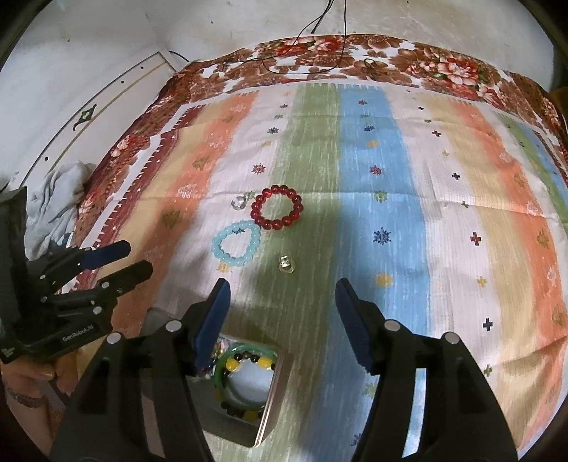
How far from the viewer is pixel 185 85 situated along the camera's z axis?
718 millimetres

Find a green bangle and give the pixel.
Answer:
(245, 377)

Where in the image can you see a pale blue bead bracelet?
(235, 243)

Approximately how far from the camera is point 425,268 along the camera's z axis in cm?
21.3

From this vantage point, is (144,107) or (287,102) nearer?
(287,102)

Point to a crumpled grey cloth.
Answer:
(53, 198)

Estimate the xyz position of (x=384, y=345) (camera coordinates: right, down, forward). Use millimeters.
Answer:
(38, 44, 68)

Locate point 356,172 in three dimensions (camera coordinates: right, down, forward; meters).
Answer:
(0.109, -0.086, 0.311)

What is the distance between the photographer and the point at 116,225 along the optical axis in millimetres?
363

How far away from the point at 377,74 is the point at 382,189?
50.4 centimetres

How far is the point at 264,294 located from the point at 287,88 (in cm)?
54.3

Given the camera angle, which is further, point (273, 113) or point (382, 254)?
point (273, 113)

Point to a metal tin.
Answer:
(276, 387)

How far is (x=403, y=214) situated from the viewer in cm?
25.6

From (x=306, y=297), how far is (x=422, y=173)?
25.6cm

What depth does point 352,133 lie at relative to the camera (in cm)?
36.3

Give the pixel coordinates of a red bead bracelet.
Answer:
(277,208)

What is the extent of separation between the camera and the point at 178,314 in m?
0.24

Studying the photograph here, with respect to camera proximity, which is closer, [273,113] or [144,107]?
[273,113]

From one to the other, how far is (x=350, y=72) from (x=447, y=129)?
376mm

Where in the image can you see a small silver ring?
[238, 202]

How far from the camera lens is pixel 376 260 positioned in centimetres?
23.4

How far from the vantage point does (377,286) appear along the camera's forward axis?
0.713ft
